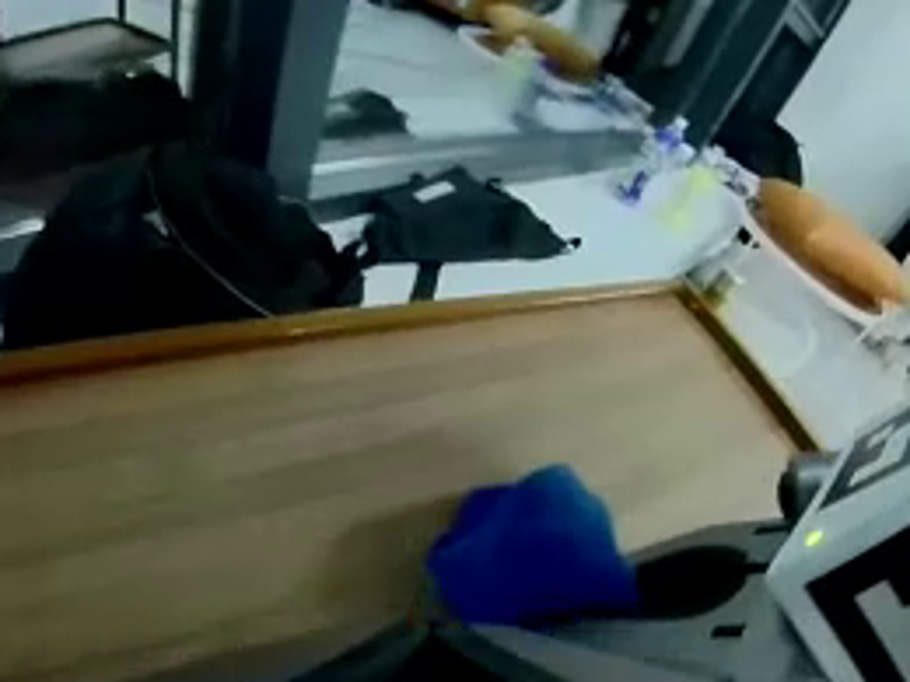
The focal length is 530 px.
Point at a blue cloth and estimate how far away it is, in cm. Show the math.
Position in the image: (526, 547)
Opposite edges: (427, 559), (615, 535)
Span in pixels = sqrt((615 - 427)^2 + (559 - 535)^2) = 190 px
Physical span ≈ 7.8 cm
Distance = focal length * physical span / span in pixels = 530 * 7.8 / 190 = 21.8 cm
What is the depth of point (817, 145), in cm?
216.1
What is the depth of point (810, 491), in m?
0.144
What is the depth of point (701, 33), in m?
1.492
